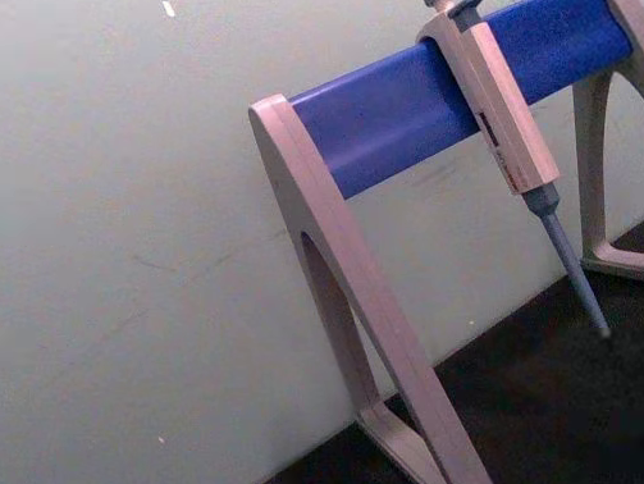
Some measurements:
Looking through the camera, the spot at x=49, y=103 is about 32.1 cm away.
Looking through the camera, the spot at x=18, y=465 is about 36.5 cm away.
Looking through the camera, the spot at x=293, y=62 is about 36.9 cm away.
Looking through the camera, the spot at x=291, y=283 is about 40.2 cm away.
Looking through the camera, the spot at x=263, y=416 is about 41.6 cm away.
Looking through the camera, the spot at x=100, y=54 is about 32.4 cm away.
